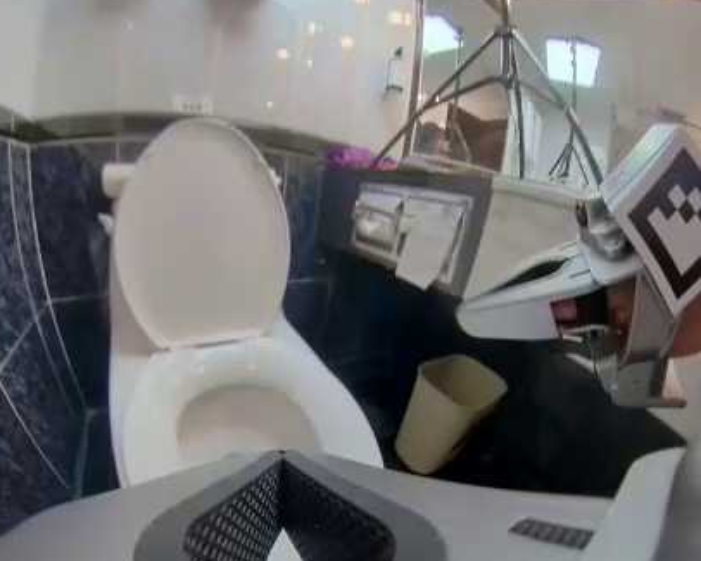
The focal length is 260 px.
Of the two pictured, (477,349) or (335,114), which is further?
(477,349)

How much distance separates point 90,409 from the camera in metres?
0.515

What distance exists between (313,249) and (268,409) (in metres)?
0.587

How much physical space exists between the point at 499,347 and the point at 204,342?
0.869 metres

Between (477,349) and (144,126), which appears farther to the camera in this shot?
(477,349)

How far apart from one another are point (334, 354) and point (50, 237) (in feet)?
3.671

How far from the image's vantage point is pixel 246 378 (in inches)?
16.92

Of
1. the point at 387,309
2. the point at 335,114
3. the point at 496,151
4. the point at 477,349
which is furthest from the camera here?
the point at 387,309

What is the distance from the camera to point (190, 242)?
0.441 metres

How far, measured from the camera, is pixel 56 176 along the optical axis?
14.10 inches

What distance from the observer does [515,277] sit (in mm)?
223

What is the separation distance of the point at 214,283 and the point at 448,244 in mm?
471

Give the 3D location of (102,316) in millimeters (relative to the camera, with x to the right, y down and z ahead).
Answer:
(-681, 82, 513)

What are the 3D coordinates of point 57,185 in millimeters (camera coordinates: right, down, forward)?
(-662, -267, 366)

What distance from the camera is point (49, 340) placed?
0.369 m

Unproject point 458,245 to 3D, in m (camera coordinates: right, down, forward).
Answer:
(0.210, -0.069, 0.519)

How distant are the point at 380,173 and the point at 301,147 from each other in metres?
0.278

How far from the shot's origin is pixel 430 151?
3.412 feet

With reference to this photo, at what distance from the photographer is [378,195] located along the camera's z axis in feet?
2.170

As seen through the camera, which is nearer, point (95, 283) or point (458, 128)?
point (95, 283)

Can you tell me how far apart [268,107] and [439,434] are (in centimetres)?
102.3

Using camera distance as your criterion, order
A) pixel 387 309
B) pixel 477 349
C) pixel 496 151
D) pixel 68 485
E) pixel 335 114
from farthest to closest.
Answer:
1. pixel 387 309
2. pixel 496 151
3. pixel 477 349
4. pixel 335 114
5. pixel 68 485

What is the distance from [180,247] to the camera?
1.406 feet
